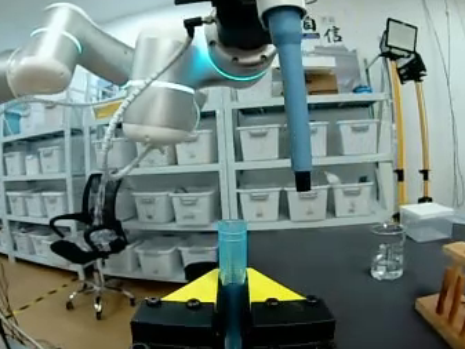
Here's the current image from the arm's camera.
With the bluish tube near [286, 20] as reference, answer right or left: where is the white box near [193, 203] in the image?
Left

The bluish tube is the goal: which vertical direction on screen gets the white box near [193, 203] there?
Up

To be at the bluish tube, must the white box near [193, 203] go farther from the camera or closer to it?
Closer

